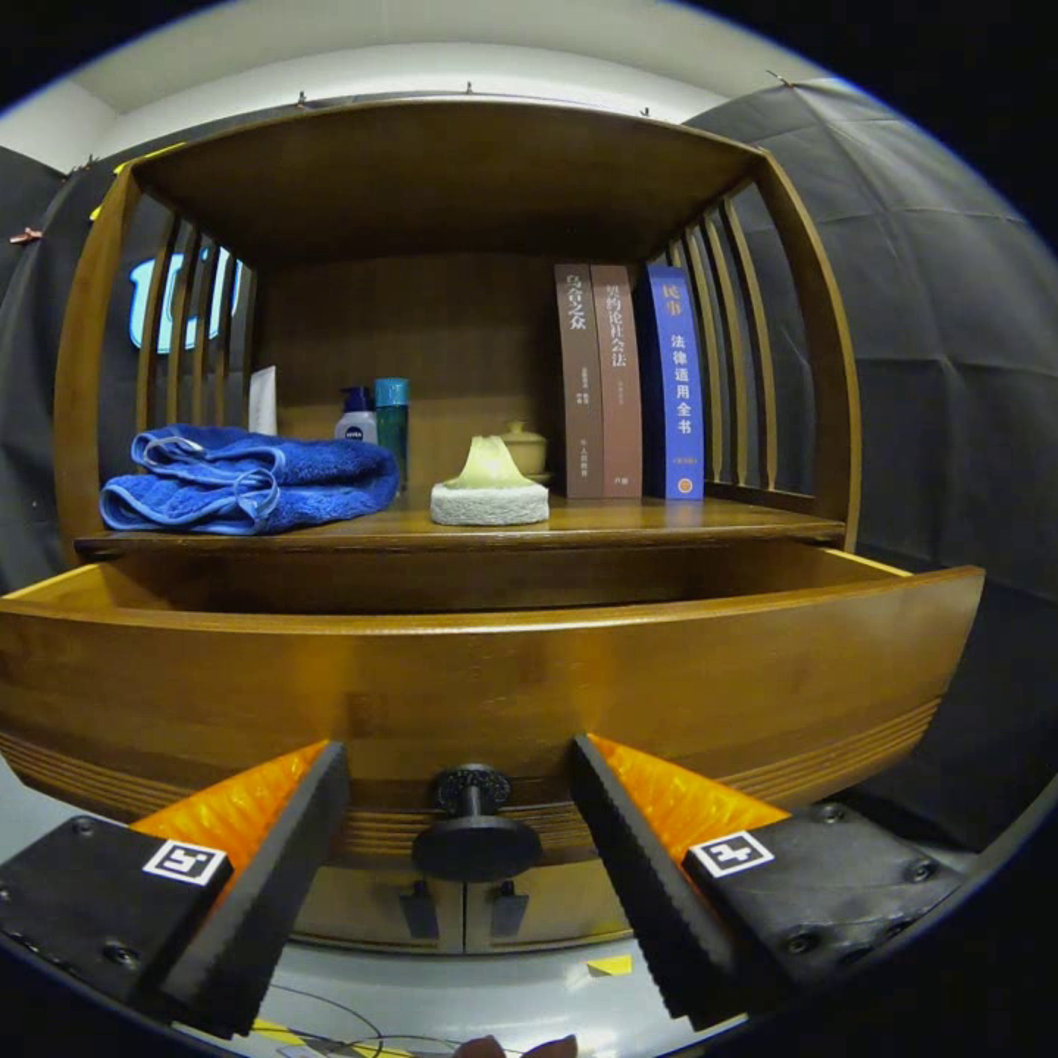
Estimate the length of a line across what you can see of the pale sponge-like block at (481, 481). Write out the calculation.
Real span ≈ 5.8 cm
Edges: (441, 481), (537, 481)
Span in pixels = 537 − 441 = 96 px
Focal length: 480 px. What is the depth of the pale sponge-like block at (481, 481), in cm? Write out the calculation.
Distance = focal length × real span ÷ span in pixels = 480 × 5.8 ÷ 96 = 29.0 cm
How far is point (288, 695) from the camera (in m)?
0.13
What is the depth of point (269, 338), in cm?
54.6
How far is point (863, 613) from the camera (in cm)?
13.7
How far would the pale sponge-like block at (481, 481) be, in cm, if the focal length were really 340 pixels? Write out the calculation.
Distance = focal length × real span ÷ span in pixels = 340 × 5.8 ÷ 96 = 20.5 cm
